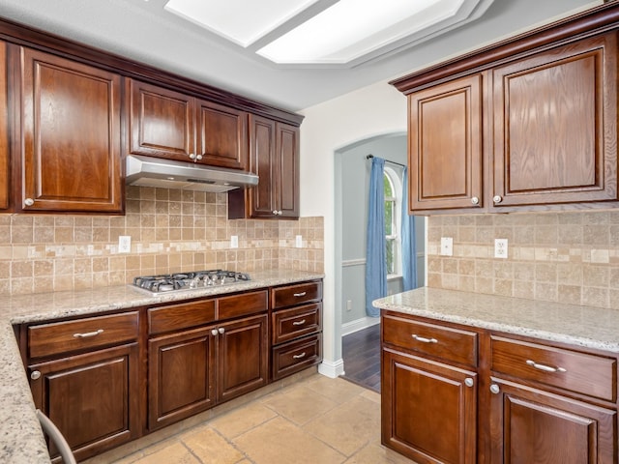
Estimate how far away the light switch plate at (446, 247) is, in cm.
239.6
